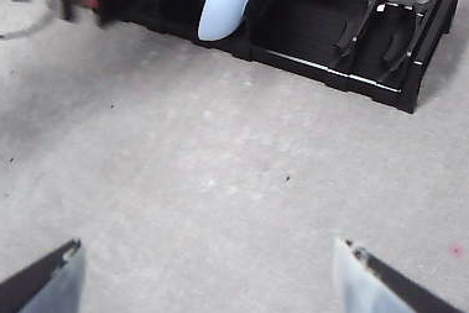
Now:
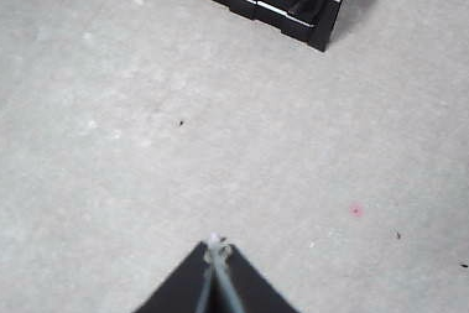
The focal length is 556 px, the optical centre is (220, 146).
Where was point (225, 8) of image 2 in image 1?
[322, 84]
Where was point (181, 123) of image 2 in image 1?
[287, 178]
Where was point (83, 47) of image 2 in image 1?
[203, 122]
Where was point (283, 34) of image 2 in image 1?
[374, 101]
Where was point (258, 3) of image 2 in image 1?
[350, 76]
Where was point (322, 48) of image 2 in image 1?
[410, 111]
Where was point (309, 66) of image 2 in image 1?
[400, 126]
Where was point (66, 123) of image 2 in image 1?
[190, 182]
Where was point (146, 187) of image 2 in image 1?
[260, 233]
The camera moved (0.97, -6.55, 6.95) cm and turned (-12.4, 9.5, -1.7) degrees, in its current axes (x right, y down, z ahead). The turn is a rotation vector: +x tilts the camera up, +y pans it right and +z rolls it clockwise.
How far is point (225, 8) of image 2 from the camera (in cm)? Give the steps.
In image 1: (322, 84)
Lens distortion: small
With the camera's turn undone = (322, 84) rotated by (12.4, -9.5, 1.7) degrees = (235, -39)
Parallax in y = -39 - 8 = -47 px
Pixels from centre = -39 - 146 = -185 px
Depth = (focal length × move down - pixels from centre × move ahead) / parallax = (556 × (-6.55) - (-185) × 6.95) / (-47) = (-3641.8 - (-1285.75)) / (-47) = -2356.05 / (-47) = 50.1 cm
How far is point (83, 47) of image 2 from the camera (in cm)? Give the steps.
In image 1: (203, 122)
Lens distortion: small
With the camera's turn undone = (203, 122) rotated by (12.4, -9.5, 1.7) degrees = (109, -6)
Parallax in y = -6 - 47 = -53 px
Pixels from centre = -6 - 146 = -152 px
Depth = (focal length × move down - pixels from centre × move ahead) / parallax = (556 × (-6.55) - (-152) × 6.95) / (-53) = (-3641.8 - (-1056.4)) / (-53) = -2585.4 / (-53) = 48.8 cm
